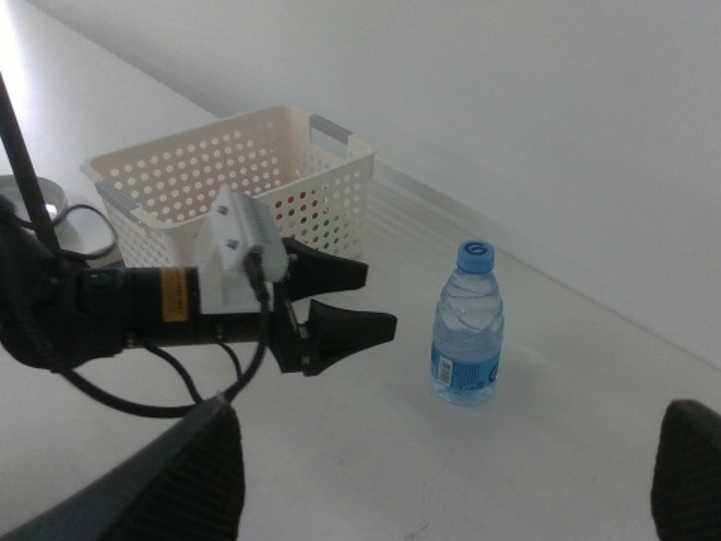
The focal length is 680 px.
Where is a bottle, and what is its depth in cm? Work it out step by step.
Position in the image: (469, 325)
Opposite edges: (434, 317), (504, 326)
Apparent size = √((504 - 434)² + (326 - 317)²) = 71 px
Actual size ≈ 6.2 cm
Depth = focal length · actual size / apparent size = 680 · 6.2 / 71 = 59.4 cm
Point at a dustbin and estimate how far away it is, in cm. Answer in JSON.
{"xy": [257, 166], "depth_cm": 86.7}
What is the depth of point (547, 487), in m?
0.569
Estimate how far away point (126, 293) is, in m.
0.429
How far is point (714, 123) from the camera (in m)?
0.599
